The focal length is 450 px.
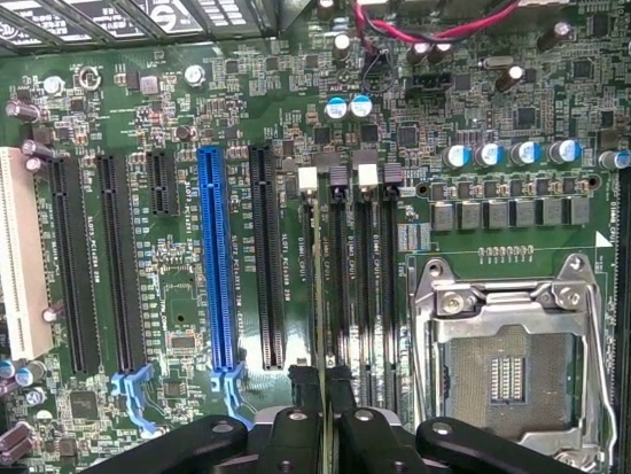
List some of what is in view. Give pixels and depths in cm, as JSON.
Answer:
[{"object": "ram", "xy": [316, 289], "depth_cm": 18.2}]

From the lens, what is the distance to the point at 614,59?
0.578 ft

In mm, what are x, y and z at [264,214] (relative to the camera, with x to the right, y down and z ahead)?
(-21, -9, 183)

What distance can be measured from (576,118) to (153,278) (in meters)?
0.183

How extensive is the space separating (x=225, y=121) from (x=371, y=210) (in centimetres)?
6.9

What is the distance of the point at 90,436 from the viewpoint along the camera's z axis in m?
0.198

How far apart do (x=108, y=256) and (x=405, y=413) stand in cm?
14.2

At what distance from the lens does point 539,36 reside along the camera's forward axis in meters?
0.175

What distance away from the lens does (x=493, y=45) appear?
177 mm

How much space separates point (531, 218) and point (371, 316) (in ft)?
0.244

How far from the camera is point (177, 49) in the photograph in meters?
0.180

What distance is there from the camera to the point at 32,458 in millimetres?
200

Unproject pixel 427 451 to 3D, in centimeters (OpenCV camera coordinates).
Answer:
(2.3, 4.5, 9.4)

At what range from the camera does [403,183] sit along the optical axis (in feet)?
0.600

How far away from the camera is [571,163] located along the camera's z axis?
0.180m
